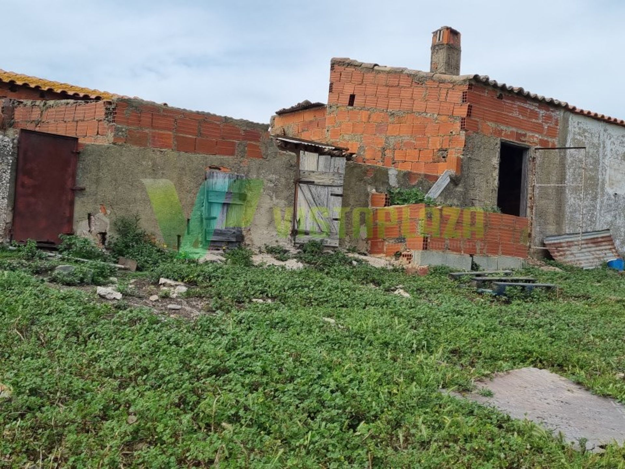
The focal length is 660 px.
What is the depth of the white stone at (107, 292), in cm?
694.5
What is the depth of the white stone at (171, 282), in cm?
821.9
